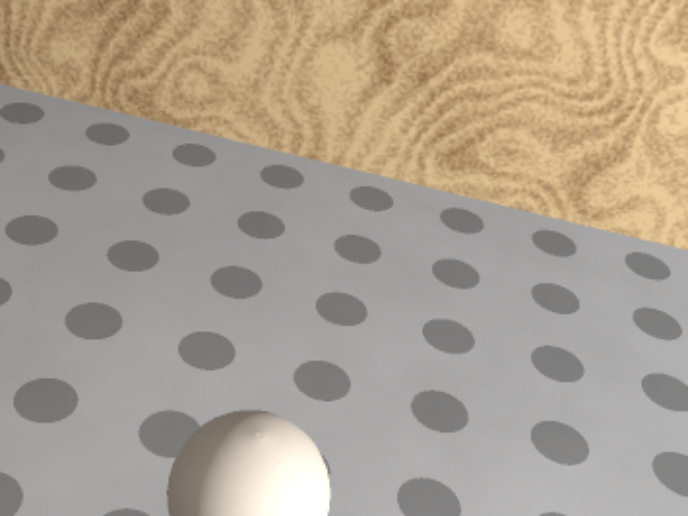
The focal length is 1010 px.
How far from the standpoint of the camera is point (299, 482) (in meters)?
0.236

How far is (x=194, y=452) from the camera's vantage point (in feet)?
0.784

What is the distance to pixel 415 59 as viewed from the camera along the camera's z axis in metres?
0.441

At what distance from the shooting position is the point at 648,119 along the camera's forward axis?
1.444ft

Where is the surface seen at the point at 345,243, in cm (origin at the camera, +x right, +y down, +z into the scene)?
(0.1, -0.6, 37.9)

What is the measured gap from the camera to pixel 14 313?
314 mm

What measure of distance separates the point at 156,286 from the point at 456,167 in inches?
7.13

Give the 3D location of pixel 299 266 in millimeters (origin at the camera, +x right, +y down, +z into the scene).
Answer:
(-16, 3, 362)

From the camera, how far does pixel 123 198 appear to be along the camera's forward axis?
1.233 ft

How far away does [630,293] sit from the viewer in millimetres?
387

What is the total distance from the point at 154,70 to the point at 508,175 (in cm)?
17.2

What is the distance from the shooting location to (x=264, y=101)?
0.465m
